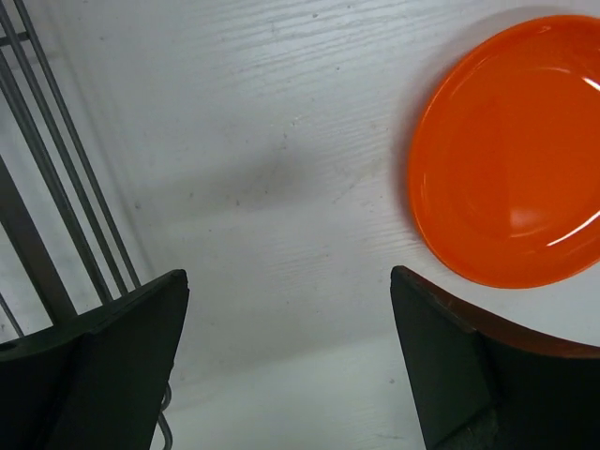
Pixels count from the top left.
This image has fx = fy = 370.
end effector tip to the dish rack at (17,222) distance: 17.8 cm
